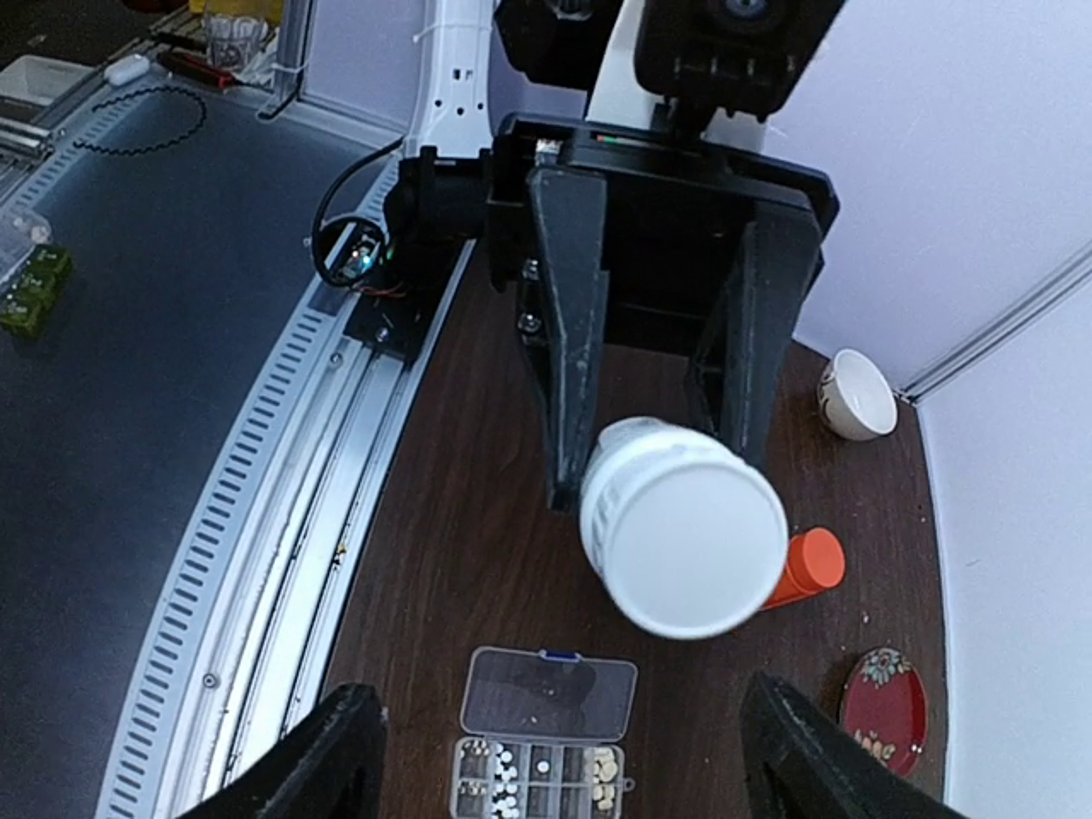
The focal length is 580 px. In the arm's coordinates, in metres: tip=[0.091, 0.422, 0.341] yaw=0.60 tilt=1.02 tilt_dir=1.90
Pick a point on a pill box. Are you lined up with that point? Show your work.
Pill box: at (548, 707)
Where the gripper would land if lowered vertically: (373, 713)
Gap right in the image: about 0.130 m
Gap up in the image: about 0.013 m
Image right, in the arm's axes = (cos(yaw), sin(yaw)) = (cos(0.60), sin(0.60)) = (0.825, 0.565)
Image up, in the arm's axes = (-sin(yaw), cos(yaw)) = (-0.565, 0.825)
Move = gap right * image right + gap up * image up = 0.130 * (0.825, 0.565) + 0.013 * (-0.565, 0.825) = (0.100, 0.084) m
Goal = tip + move = (0.091, 0.422) + (0.100, 0.084) = (0.191, 0.506) m
Length of the move = sqrt(0.100^2 + 0.084^2) = 0.131 m
Lined up (within 0.02 m)? 0.131 >= 0.02, so no
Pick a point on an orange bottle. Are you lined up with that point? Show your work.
Orange bottle: at (816, 558)
Where the gripper would land if lowered vertically: (373, 713)
Gap right in the image: about 0.317 m
Gap up in the image: about 0.114 m
Image right, in the arm's axes = (cos(yaw), sin(yaw)) = (cos(0.60), sin(0.60)) = (0.825, 0.565)
Image up, in the arm's axes = (-sin(yaw), cos(yaw)) = (-0.565, 0.825)
Move = gap right * image right + gap up * image up = 0.317 * (0.825, 0.565) + 0.114 * (-0.565, 0.825) = (0.197, 0.273) m
Goal = tip + move = (0.091, 0.422) + (0.197, 0.273) = (0.288, 0.695) m
Length of the move = sqrt(0.197^2 + 0.273^2) = 0.337 m
Lined up (within 0.02 m)? 0.337 >= 0.02, so no
